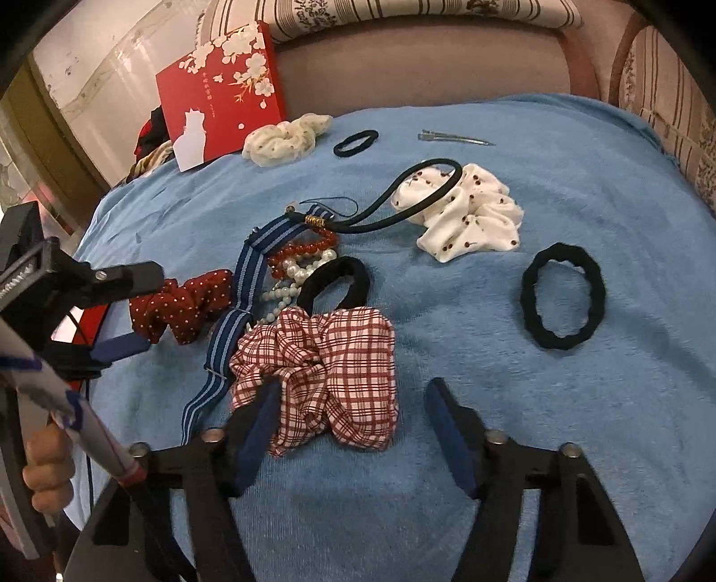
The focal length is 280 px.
the surface at (419, 335) range from camera: 14.7 cm
camera proximity the surface at (445, 206) vs the surface at (327, 483): the surface at (327, 483)
which farther the surface at (125, 228) or the surface at (308, 227): the surface at (125, 228)
sensor-to-surface at (565, 393) distance: 10.6 cm
the surface at (445, 206) → the surface at (419, 335) length: 7.8 cm
measured depth of the surface at (406, 420): 12.4 cm
